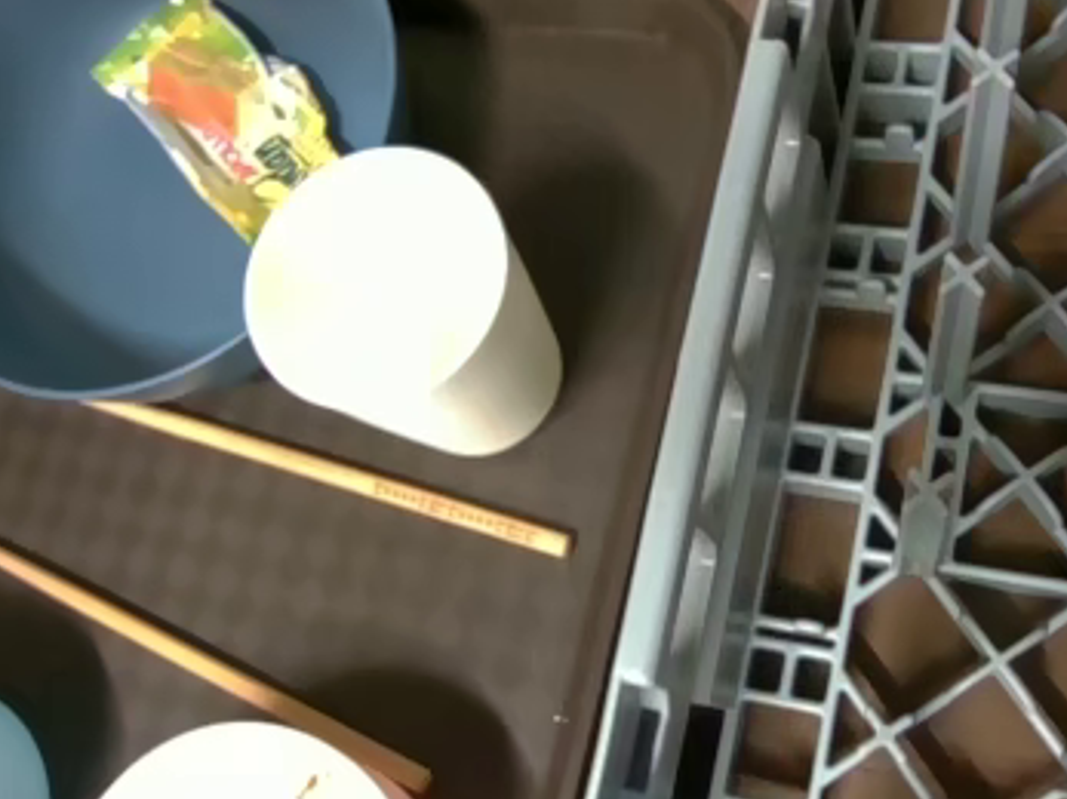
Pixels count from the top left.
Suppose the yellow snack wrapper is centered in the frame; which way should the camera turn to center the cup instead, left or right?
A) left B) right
B)
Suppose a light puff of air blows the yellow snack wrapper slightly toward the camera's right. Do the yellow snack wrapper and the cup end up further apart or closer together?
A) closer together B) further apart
A)
